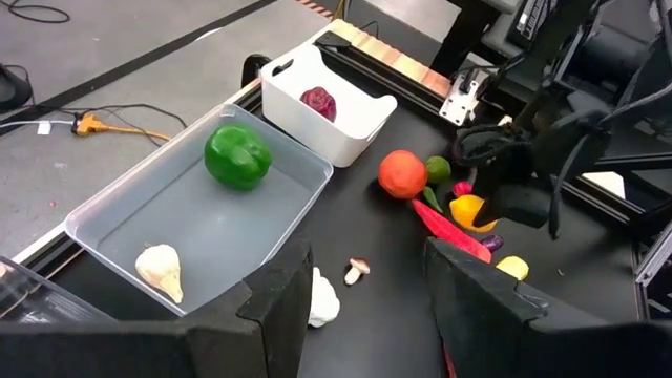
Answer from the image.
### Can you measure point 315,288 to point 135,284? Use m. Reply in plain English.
Measured in 3D, the distance from point 315,288 to point 135,284 is 0.181 m.

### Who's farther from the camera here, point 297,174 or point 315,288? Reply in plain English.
Given point 297,174 and point 315,288, the farther one from the lens is point 297,174.

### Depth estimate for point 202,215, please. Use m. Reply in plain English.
From the viewpoint of this photo, point 202,215 is 0.441 m away.

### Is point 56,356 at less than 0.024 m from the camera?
no

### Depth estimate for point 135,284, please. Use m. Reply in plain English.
Relative to the camera, point 135,284 sits at a depth of 0.331 m.

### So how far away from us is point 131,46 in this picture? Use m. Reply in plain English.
The depth of point 131,46 is 1.813 m.

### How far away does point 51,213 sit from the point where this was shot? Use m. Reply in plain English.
The range from the camera to point 51,213 is 1.212 m.

